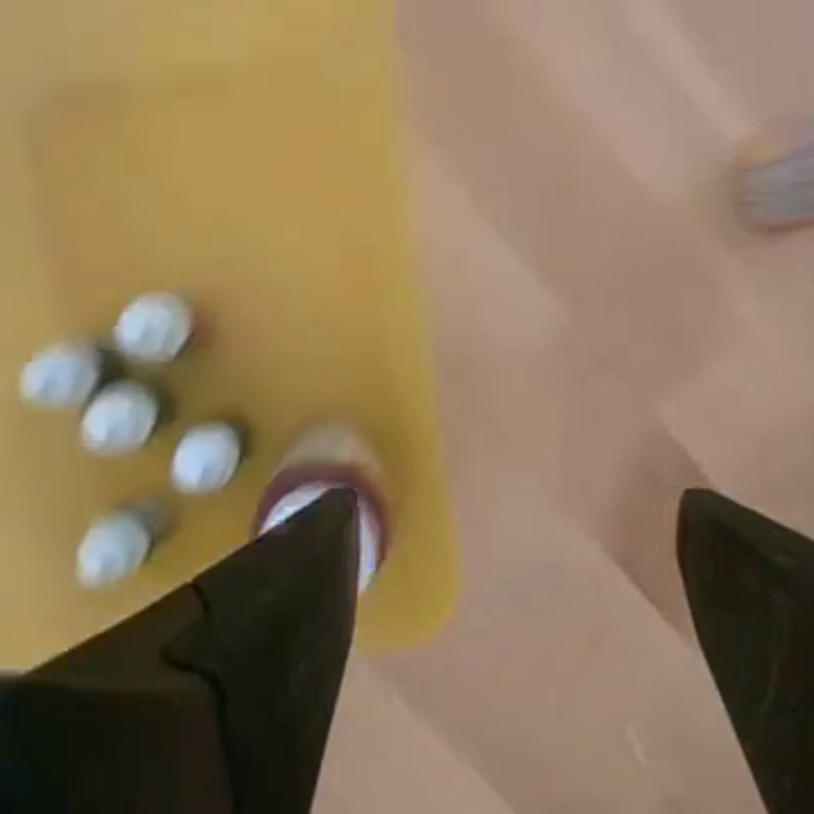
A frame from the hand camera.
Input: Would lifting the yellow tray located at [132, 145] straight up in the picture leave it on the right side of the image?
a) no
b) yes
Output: a) no
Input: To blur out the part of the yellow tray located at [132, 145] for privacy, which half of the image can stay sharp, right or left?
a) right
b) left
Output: a) right
